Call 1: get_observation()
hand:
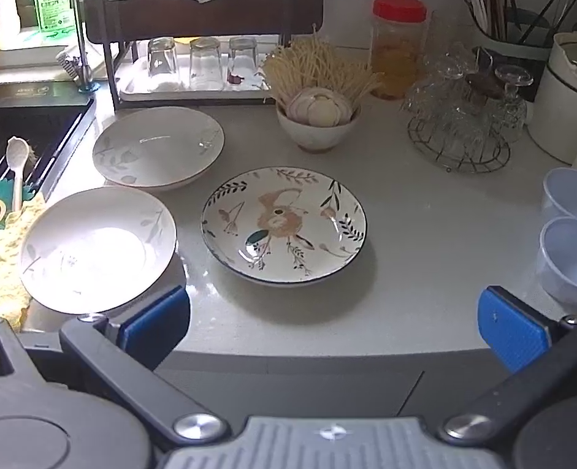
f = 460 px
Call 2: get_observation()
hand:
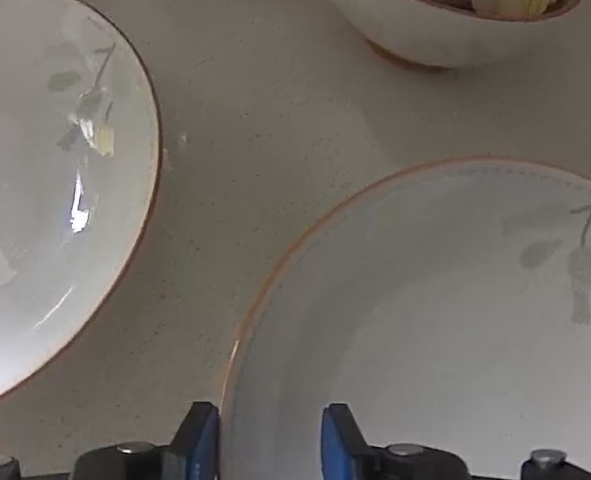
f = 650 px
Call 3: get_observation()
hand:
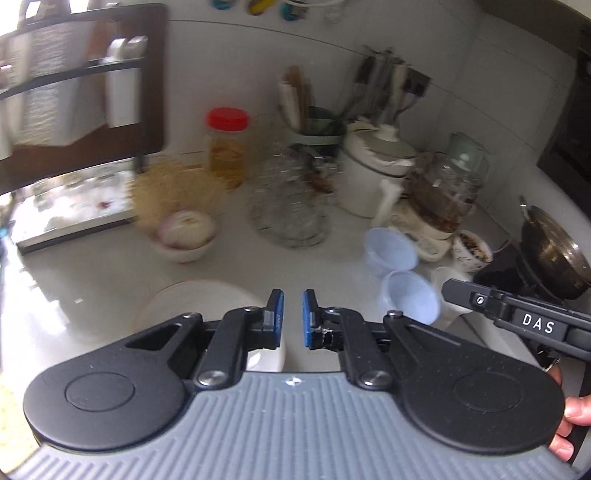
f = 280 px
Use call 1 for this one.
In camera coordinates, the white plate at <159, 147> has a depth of 649 millimetres.
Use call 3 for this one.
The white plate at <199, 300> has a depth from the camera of 369 millimetres.
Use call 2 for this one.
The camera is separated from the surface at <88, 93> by 233 millimetres.
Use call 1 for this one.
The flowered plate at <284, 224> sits 549 millimetres from the camera.
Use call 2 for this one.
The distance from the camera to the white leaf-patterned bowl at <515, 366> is 210 millimetres.
